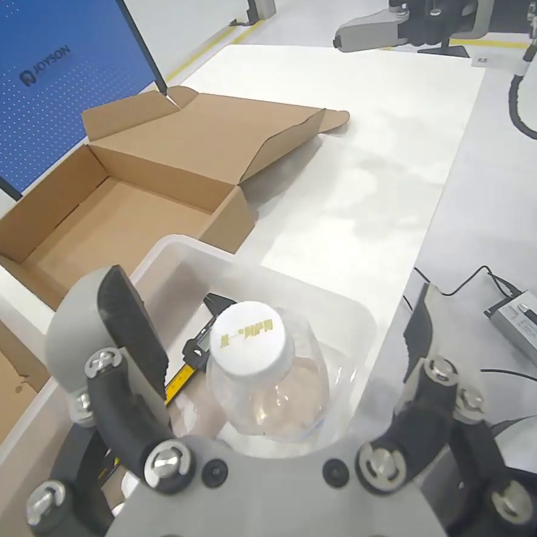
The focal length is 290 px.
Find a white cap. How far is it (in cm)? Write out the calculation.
Pixel: (250, 346)
Opposite edges: (234, 304), (263, 384)
Apparent span = sqrt((263 - 234)^2 + (384 - 304)^2) = 85 px
True span ≈ 3.2 cm
Distance = focal length * true span / apparent span = 290 * 3.2 / 85 = 10.9 cm
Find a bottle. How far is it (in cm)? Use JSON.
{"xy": [266, 372], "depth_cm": 10.3}
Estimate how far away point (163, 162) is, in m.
0.385
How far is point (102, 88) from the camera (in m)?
2.107
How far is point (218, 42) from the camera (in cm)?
279.2
